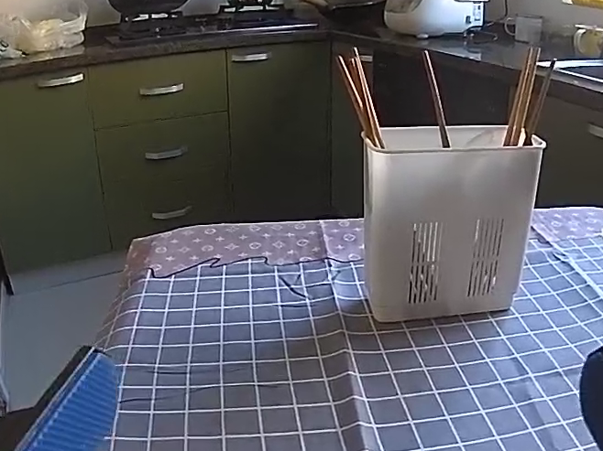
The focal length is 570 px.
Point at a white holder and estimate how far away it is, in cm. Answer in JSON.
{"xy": [451, 223], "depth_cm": 44.5}
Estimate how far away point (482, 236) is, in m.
0.46
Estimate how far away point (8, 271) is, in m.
1.70
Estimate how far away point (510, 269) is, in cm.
47.4
